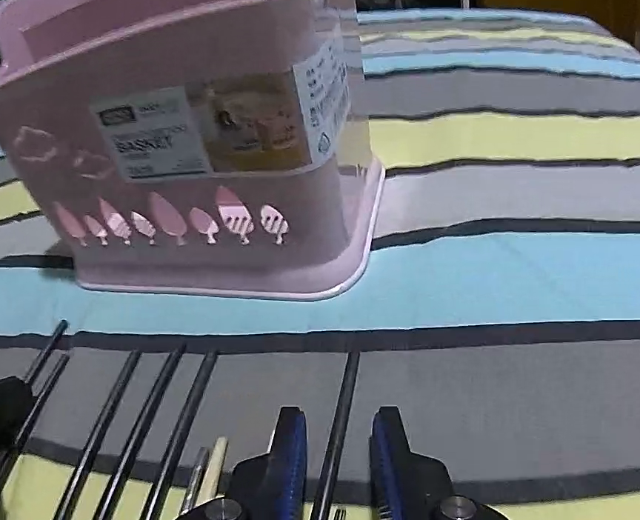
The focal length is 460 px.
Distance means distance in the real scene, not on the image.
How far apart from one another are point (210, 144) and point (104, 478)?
0.116 metres

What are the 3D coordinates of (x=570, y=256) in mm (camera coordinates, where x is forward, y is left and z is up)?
(155, -95, 3)

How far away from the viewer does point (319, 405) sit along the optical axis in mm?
137

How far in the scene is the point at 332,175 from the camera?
0.477 ft

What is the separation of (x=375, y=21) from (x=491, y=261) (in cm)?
37.6

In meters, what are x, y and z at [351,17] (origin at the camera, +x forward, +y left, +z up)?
(0.157, -0.011, 0.093)

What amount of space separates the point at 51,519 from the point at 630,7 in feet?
7.164

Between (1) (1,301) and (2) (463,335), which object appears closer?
(2) (463,335)

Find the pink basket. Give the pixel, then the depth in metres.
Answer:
(189,138), 0.133 metres

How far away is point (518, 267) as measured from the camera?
15.8cm

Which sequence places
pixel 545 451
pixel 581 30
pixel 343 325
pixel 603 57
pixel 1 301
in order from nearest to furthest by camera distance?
pixel 545 451 → pixel 343 325 → pixel 1 301 → pixel 603 57 → pixel 581 30

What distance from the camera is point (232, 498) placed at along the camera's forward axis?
8.2cm

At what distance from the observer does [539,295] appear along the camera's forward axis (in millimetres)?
147

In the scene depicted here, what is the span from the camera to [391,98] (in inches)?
10.61

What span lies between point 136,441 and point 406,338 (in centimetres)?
9.9

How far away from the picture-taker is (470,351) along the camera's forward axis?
0.139 metres

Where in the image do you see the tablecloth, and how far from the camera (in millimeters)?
(598,271), 147 millimeters

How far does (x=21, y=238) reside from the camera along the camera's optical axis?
0.249m

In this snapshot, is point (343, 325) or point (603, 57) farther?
point (603, 57)
